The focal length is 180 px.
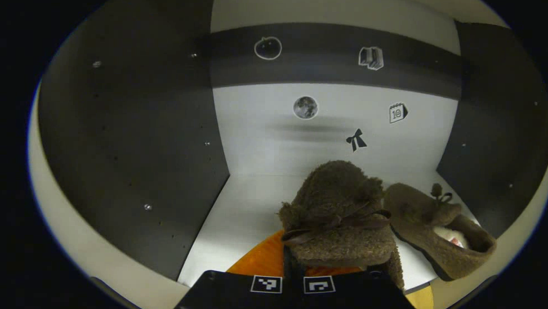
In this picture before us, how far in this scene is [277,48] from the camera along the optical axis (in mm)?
231

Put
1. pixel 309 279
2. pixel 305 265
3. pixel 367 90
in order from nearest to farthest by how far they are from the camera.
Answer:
pixel 309 279
pixel 305 265
pixel 367 90

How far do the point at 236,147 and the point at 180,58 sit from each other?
210 millimetres

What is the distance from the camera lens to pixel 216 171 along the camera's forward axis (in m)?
0.316

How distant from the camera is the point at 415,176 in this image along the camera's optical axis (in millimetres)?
303

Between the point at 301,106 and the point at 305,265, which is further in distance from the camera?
the point at 301,106

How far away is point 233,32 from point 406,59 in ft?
0.977

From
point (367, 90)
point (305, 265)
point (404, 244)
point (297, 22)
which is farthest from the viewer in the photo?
point (367, 90)

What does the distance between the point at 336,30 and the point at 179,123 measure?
275mm

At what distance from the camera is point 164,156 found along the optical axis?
178mm

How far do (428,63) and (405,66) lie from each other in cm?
6.1

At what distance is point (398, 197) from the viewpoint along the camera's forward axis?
7.87 inches

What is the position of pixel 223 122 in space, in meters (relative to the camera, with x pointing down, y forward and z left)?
(-0.066, 0.314, 0.094)

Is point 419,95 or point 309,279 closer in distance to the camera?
point 309,279

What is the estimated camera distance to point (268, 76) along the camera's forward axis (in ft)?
0.849

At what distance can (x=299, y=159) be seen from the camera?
1.098ft

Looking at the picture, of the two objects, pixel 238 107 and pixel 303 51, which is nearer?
pixel 303 51

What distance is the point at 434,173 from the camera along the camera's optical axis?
29.5cm

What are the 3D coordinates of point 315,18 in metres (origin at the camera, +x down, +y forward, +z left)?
(-0.240, 0.193, -0.053)

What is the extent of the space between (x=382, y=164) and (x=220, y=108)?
34.1 centimetres

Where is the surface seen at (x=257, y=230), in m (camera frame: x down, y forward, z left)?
(0.127, 0.241, 0.027)

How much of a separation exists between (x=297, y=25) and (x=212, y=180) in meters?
0.324

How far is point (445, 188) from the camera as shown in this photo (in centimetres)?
23.8
